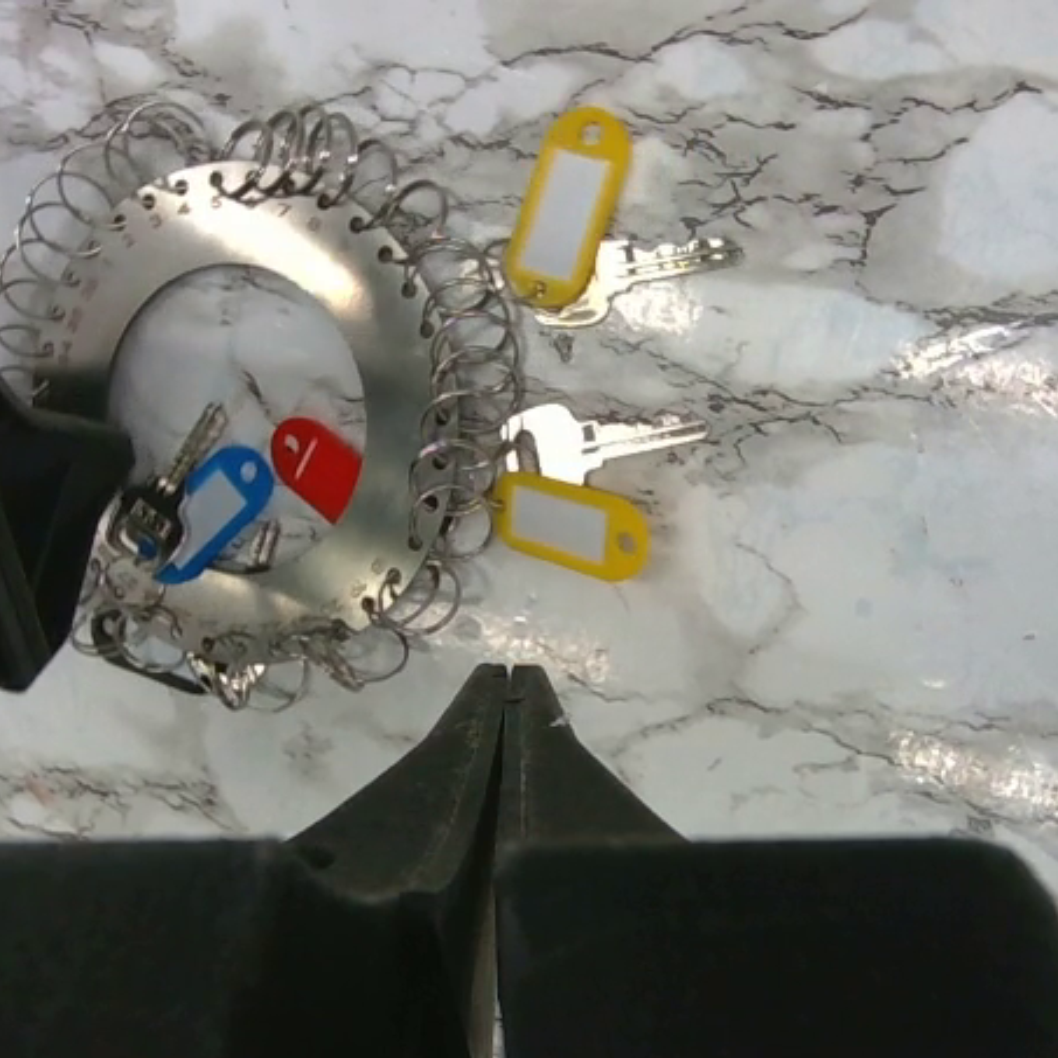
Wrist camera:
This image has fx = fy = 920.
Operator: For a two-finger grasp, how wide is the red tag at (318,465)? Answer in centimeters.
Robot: ~2.1 centimeters.
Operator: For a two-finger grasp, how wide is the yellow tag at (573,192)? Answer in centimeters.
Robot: ~2.2 centimeters.
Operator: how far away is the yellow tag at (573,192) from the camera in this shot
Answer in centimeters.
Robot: ~22.6 centimeters.
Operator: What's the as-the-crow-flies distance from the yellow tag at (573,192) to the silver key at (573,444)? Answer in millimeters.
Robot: ~62 millimeters.
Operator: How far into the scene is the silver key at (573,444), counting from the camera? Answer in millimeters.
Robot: ~238 millimeters.
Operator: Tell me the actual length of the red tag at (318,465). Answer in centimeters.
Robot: ~2.9 centimeters.
